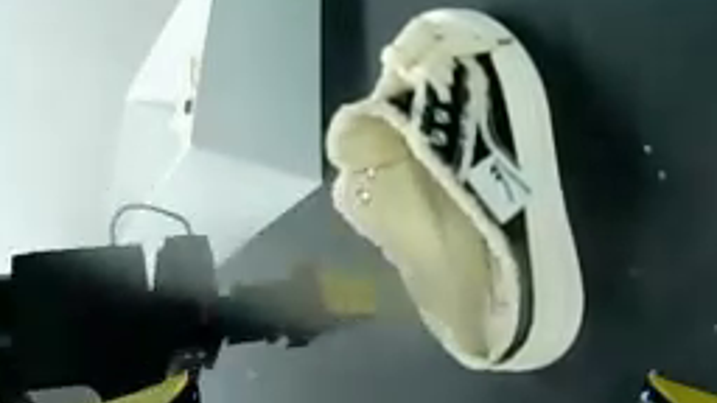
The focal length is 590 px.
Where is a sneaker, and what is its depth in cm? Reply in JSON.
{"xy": [441, 155], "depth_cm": 30.4}
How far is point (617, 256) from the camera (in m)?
0.309
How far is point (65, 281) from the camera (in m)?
0.212
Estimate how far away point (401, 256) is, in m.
0.343
